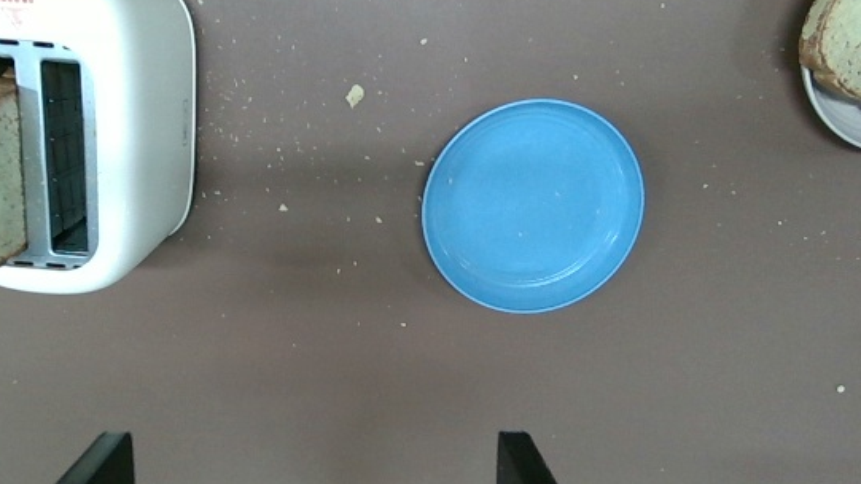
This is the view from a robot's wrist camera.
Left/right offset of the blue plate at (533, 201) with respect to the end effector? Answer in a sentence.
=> The TCP must translate sideways to align with the blue plate at (533, 201), by 17.2cm right.
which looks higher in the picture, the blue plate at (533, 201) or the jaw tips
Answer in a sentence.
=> In the picture, the blue plate at (533, 201) appears higher than the jaw tips.
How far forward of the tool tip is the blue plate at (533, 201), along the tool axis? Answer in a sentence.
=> Looking down the gripper's axis, the fingertips are behind the blue plate at (533, 201) by 40.7cm.
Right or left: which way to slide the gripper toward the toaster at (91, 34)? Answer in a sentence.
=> With the gripper as reference, the toaster at (91, 34) sits to the left.
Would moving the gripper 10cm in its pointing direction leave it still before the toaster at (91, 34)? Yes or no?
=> Yes
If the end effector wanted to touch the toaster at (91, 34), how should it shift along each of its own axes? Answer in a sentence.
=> In gripper coordinates, the offset from the fingertips to the toaster at (91, 34) is 15.3cm left, 15.2cm up and 22.6cm forward.
